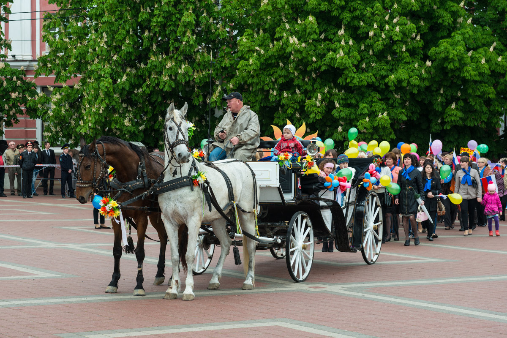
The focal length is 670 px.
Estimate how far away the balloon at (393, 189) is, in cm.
1398.4
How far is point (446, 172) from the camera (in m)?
16.938
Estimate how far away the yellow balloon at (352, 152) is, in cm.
1410.2
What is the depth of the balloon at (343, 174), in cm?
1129.7
